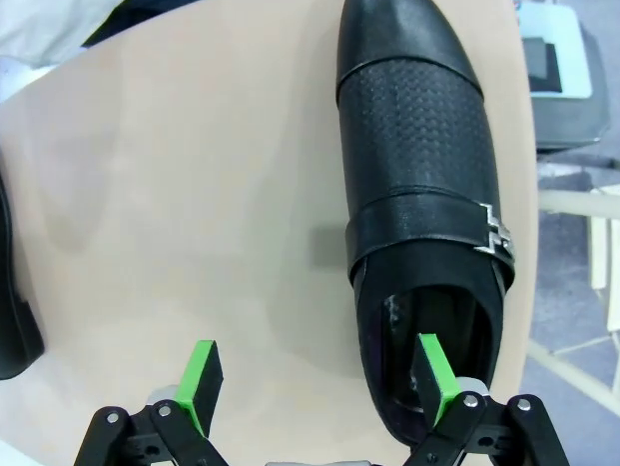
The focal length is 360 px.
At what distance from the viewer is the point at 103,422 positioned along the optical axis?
79mm

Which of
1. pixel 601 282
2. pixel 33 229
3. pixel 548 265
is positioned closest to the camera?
pixel 33 229

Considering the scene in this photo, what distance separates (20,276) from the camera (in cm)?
32.0

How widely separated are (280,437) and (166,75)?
0.312 meters

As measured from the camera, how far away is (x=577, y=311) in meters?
1.021

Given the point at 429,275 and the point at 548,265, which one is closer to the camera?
the point at 429,275

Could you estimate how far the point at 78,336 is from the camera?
315 millimetres

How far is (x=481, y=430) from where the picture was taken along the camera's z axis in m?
0.083

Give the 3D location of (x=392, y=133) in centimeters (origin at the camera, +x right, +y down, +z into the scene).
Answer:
(3.7, -4.5, 15.7)

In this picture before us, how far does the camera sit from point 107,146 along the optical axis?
257 millimetres

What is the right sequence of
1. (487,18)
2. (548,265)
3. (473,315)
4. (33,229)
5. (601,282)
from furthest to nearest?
1. (548,265)
2. (601,282)
3. (33,229)
4. (487,18)
5. (473,315)

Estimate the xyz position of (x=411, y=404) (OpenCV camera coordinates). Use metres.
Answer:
(0.052, 0.086, 0.164)

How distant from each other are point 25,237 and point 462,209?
404mm

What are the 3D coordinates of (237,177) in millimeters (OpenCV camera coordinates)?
(-49, -38, 240)

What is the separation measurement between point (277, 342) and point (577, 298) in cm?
123.2

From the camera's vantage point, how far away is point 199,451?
0.075 metres

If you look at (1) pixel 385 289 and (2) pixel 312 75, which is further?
(2) pixel 312 75

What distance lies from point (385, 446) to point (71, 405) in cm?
38.4

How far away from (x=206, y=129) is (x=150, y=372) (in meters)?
0.226

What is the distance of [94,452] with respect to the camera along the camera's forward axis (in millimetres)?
69

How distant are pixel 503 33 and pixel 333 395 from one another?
289 millimetres

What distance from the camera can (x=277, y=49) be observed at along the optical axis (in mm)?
216
